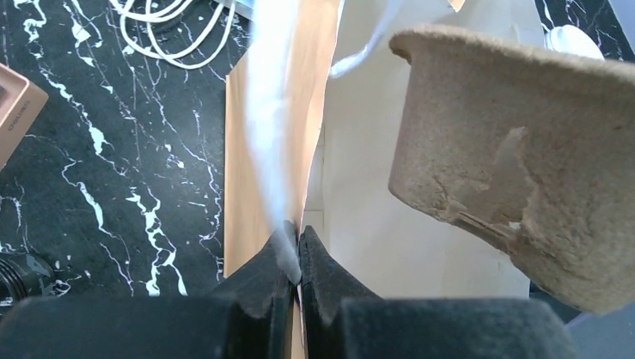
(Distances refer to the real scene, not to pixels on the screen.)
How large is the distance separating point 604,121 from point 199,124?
37.6cm

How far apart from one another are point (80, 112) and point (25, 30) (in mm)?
95

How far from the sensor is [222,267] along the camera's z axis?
38.9 cm

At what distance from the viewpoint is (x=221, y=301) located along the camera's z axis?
0.035 m

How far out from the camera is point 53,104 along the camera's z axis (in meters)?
0.355

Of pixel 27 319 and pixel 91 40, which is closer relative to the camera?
pixel 27 319

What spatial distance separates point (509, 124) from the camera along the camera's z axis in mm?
79

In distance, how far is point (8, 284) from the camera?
0.789ft

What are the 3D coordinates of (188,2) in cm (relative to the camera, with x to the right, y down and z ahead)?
(-13.2, -18.1, 37.4)

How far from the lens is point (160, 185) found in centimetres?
37.8

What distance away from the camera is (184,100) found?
1.283ft

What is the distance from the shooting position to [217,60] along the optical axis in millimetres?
404

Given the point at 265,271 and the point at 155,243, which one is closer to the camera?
the point at 265,271

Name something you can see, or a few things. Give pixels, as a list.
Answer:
- carrier [539,165]

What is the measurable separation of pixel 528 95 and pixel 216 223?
357 millimetres

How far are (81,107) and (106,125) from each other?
29 mm

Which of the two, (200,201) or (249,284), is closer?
(249,284)

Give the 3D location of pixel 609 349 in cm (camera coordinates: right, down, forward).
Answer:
(41.2, 24.1, 53.1)
